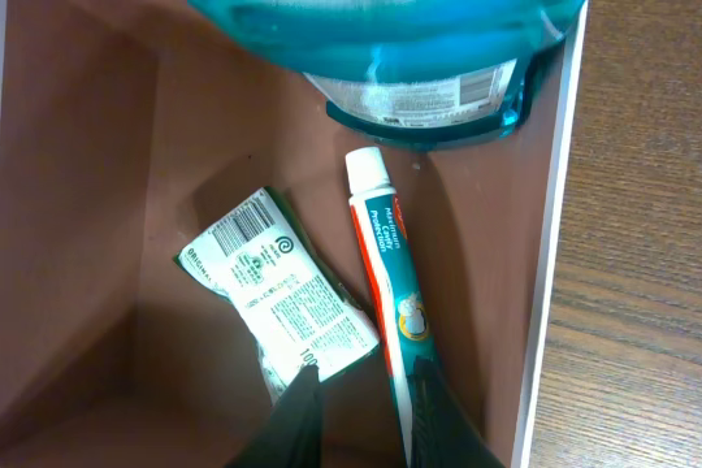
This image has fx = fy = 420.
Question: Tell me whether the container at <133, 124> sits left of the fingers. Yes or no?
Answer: Yes.

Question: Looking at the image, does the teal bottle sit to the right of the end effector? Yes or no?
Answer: Yes.

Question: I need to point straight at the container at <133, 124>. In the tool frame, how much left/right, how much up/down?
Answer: 11.2 cm left, then 3.2 cm up.

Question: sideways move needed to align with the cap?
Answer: 0.5 cm right.

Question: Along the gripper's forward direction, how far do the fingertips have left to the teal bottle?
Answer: ~2.5 cm.

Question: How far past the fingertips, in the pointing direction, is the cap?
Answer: ~11.3 cm.

